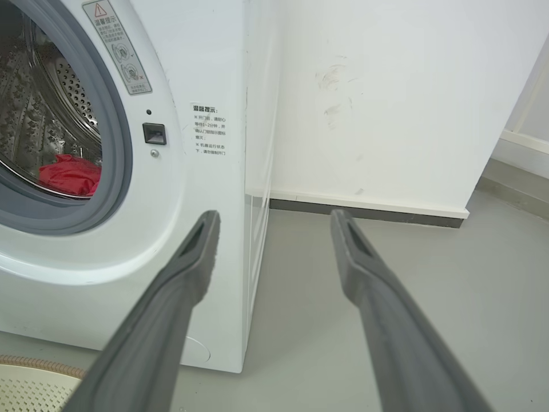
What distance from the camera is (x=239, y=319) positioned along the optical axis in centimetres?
43.4

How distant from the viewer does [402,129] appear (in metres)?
0.827

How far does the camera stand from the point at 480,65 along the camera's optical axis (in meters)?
0.713

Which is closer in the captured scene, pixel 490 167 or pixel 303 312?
pixel 303 312

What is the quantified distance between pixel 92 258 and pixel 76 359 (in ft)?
0.941

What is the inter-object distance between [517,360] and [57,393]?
89.7cm

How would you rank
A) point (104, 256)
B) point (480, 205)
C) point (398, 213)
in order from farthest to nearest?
point (480, 205), point (398, 213), point (104, 256)

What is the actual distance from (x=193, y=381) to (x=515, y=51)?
1.068 metres

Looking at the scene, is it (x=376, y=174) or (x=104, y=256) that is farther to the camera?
(x=376, y=174)

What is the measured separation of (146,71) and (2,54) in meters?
0.524

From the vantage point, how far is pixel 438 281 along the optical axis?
783mm

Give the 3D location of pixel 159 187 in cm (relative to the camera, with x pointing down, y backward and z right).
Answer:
(-2.2, -33.2, -13.7)

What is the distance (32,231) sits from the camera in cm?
39.6

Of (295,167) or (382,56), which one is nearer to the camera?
(382,56)

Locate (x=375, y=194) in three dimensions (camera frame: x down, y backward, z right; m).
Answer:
(-0.041, -0.956, 0.340)

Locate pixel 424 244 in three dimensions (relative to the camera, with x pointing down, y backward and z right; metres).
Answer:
(0.124, -0.911, 0.483)

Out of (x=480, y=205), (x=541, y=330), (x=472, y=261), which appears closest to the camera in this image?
(x=541, y=330)

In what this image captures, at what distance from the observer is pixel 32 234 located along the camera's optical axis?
0.403 m

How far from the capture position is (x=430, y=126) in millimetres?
812

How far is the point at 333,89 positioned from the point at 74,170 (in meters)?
0.657

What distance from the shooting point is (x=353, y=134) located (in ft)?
2.803

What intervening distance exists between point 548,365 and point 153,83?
3.034 feet

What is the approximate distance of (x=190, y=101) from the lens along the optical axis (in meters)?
0.253
